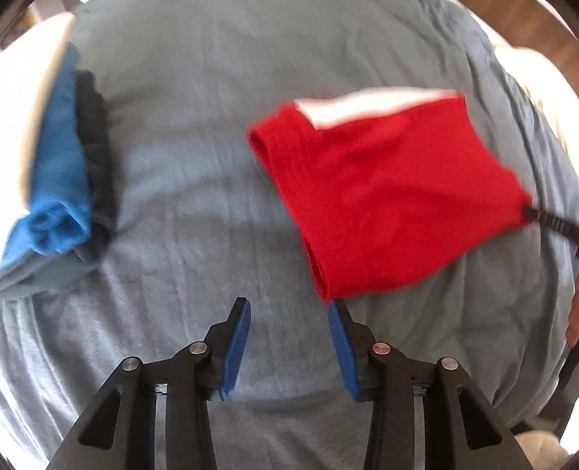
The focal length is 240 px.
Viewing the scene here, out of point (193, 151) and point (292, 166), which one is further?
point (193, 151)

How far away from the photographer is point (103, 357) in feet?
0.390

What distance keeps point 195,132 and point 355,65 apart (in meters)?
0.206

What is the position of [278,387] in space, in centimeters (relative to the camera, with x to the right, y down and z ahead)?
(-0.7, 9.9, 13.1)

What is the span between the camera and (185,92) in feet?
0.620

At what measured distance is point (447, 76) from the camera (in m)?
0.264

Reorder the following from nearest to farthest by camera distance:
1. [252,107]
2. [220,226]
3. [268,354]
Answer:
[268,354], [220,226], [252,107]

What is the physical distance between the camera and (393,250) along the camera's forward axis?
15.5cm

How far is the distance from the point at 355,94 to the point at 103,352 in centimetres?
32.8

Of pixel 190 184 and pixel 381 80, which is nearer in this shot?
pixel 190 184

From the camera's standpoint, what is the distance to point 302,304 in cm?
14.9

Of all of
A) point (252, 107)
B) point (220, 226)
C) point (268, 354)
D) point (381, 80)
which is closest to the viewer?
point (268, 354)

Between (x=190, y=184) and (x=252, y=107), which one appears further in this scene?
(x=252, y=107)

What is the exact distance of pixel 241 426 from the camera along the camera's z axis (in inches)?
4.71

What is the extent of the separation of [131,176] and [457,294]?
293 millimetres

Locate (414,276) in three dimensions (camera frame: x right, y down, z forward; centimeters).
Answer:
(9.4, 3.0, 15.9)

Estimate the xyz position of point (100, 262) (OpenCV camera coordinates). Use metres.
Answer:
(-0.151, 0.021, 0.144)

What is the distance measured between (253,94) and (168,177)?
0.111m

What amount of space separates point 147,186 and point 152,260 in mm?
62

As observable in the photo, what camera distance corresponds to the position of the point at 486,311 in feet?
0.525

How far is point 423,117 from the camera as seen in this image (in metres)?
0.196

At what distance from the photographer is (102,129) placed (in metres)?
0.150

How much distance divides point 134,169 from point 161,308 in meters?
0.119
